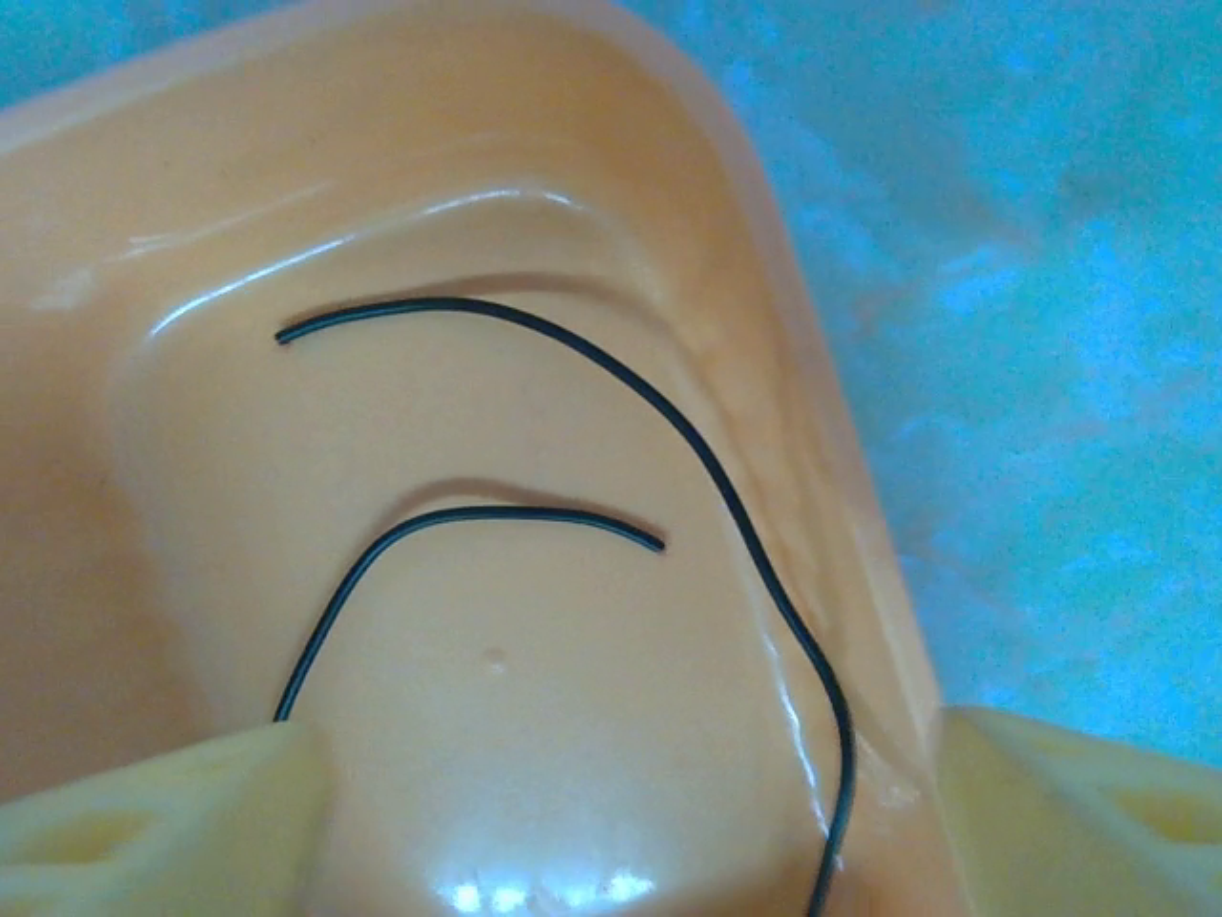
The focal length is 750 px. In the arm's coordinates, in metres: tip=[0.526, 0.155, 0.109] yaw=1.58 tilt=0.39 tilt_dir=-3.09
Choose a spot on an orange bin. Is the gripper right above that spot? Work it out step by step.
Orange bin: at (537, 669)
Where the gripper would land: (633, 596)
Error right in the image ≈ -0.024 m
Error up in the image ≈ -0.018 m
Image right, in the arm's axes = (cos(yaw), sin(yaw)) = (cos(1.58), sin(1.58)) = (-0.009, 1.000)
Image up, in the arm's axes = (-sin(yaw), cos(yaw)) = (-1.000, -0.009)
Move = error right × image right + error up × image up = -0.024 × (-0.009, 1.000) + (-0.018) × (-1.000, -0.009) = (0.018, -0.024) m
New position = tip + move = (0.526, 0.155) + (0.018, -0.024) = (0.544, 0.131) m
Distance to move = √(0.018² + (-0.024)²) = 0.030 m
Lined up (within 0.02 m)? 0.030 ≥ 0.02, so no
